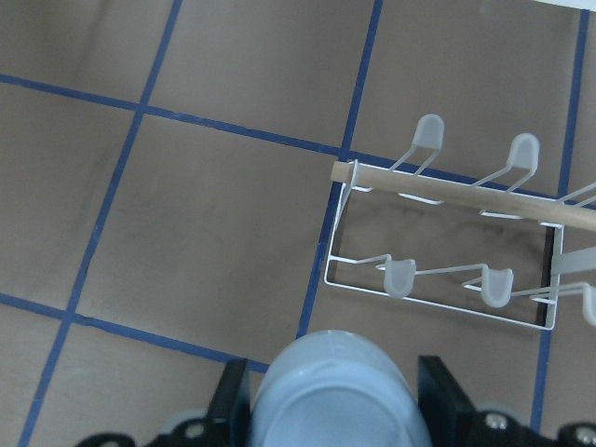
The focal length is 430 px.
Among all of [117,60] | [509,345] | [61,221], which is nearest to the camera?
[509,345]

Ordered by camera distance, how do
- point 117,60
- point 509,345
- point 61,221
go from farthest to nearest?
point 117,60 → point 61,221 → point 509,345

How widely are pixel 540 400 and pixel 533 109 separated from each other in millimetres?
302

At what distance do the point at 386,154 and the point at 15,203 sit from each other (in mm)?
406

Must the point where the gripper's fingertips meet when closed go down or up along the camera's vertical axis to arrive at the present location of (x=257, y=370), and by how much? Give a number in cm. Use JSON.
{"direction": "down", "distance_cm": 8.6}

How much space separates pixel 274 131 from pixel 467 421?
40.2 cm

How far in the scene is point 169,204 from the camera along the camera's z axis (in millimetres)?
464

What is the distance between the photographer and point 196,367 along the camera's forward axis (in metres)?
0.432

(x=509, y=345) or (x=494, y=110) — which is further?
(x=494, y=110)

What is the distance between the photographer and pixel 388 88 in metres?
0.481

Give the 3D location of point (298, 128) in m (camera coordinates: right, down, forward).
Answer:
(-0.001, -0.106, 0.475)

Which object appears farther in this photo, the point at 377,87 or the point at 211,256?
the point at 377,87

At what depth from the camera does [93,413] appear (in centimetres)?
42.7

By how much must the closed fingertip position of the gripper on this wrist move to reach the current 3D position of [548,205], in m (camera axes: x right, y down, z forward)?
(0.146, -0.070, 0.115)

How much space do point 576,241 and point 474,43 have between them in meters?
0.243

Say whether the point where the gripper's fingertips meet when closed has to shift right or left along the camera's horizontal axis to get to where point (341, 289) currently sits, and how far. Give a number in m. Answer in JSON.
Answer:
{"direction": "right", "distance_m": 0.030}

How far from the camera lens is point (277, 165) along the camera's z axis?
46.7 centimetres

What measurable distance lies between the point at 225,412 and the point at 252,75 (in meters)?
0.432

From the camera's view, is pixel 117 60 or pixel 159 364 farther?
pixel 117 60

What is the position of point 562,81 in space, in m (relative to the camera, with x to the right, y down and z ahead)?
(0.290, -0.158, 0.475)

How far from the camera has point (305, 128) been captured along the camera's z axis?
1.559 feet

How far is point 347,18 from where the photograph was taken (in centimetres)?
49.8

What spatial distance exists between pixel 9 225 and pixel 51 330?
0.407 feet

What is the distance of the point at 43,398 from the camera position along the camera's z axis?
431 mm

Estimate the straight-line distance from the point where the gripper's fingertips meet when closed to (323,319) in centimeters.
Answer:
27.8

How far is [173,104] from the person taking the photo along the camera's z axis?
48.7cm

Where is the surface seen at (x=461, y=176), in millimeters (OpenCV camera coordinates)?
(172, -52, 459)
